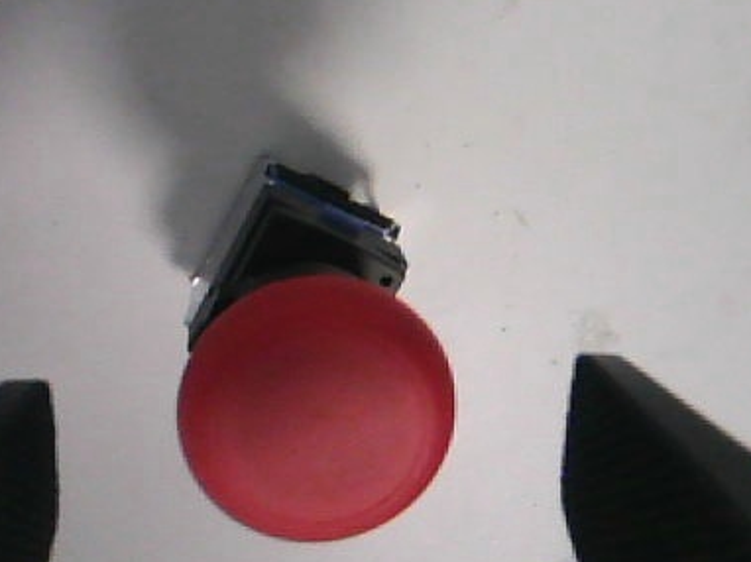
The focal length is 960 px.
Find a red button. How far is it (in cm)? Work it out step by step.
Position in the image: (317, 395)
Endpoints: (179, 407), (453, 407)
Span in the image = 453 - 179 = 274 px
True span: about 3.8 cm
Depth = focal length * true span / span in the image = 960 * 3.8 / 274 = 13.3 cm
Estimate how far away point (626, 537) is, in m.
0.098
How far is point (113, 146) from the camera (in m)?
0.202
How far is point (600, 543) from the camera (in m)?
0.105
